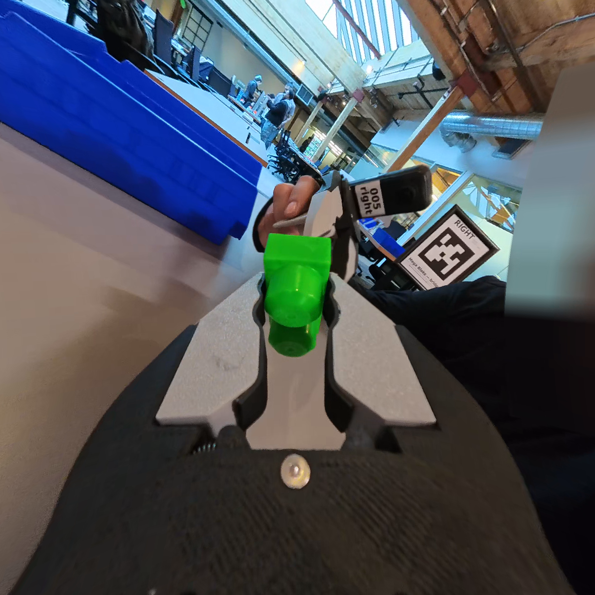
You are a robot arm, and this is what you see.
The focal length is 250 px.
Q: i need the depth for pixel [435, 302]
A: 47.3 centimeters
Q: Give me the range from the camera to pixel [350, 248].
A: 25.5 centimeters
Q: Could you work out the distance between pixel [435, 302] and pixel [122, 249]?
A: 49.1 centimeters
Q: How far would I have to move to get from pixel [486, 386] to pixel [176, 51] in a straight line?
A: 667.4 centimeters
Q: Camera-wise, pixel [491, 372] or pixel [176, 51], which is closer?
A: pixel [491, 372]
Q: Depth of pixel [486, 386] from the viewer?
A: 36.8 centimeters
